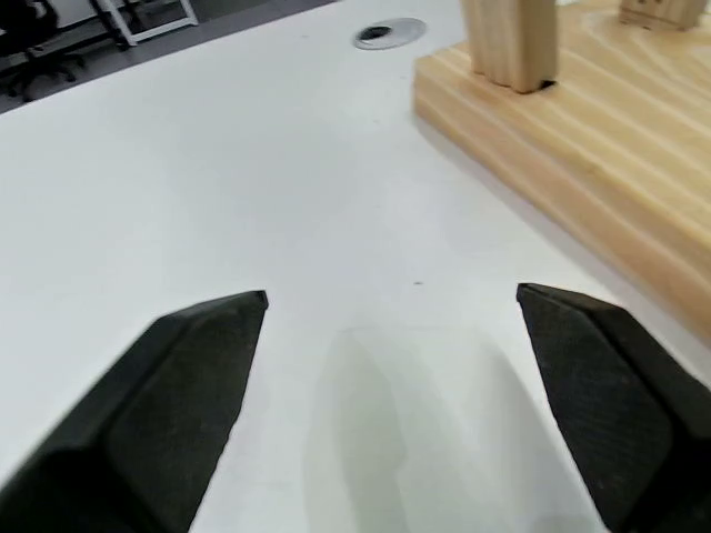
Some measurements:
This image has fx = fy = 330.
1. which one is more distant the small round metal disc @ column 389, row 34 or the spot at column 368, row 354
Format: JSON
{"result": "small round metal disc @ column 389, row 34"}
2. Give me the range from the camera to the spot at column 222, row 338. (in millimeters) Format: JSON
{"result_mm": 76}
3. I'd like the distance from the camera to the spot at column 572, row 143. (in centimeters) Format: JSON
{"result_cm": 13.6}
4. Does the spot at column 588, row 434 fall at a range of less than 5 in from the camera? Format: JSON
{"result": true}
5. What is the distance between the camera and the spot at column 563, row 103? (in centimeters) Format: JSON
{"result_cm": 15.4}
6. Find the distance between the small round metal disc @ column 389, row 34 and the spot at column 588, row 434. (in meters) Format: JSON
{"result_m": 0.338}
